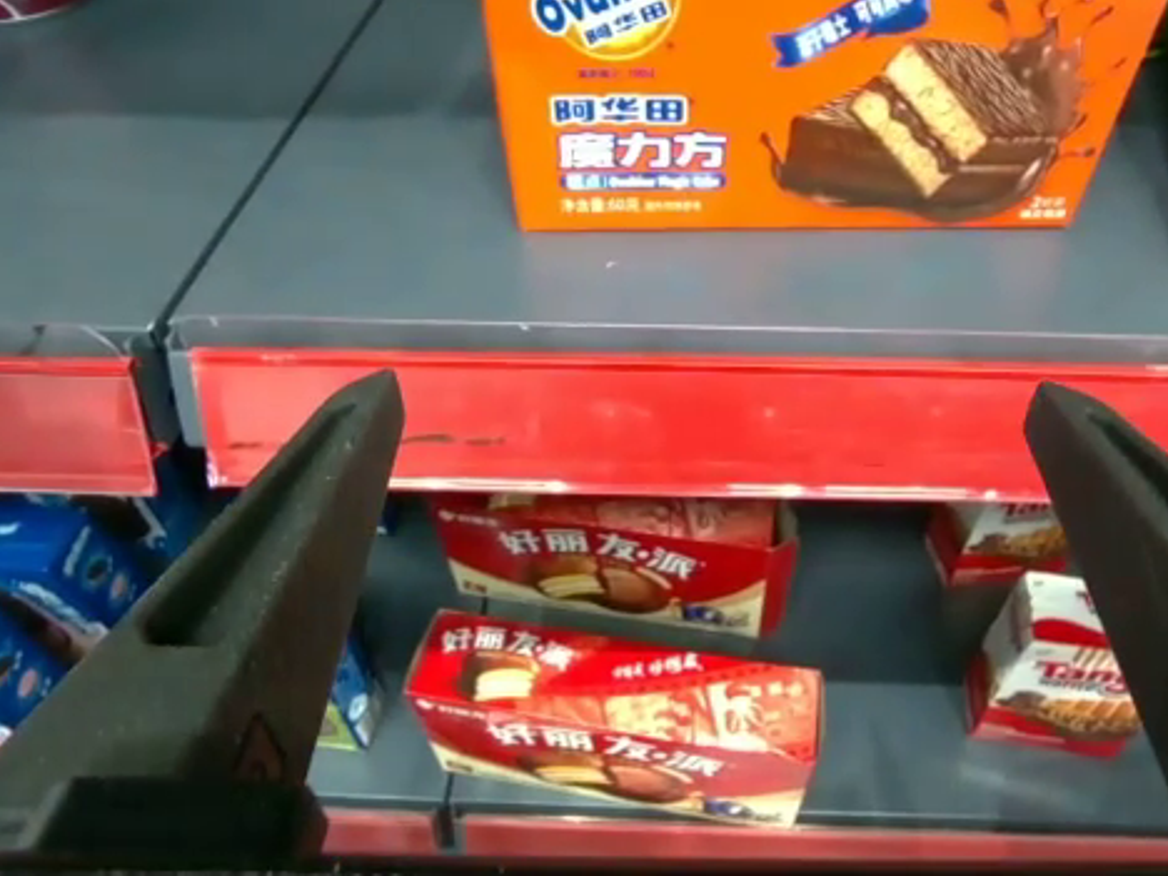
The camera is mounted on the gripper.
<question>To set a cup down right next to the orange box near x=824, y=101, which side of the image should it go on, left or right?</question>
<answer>right</answer>
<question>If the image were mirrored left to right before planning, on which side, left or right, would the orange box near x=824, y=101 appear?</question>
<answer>left</answer>
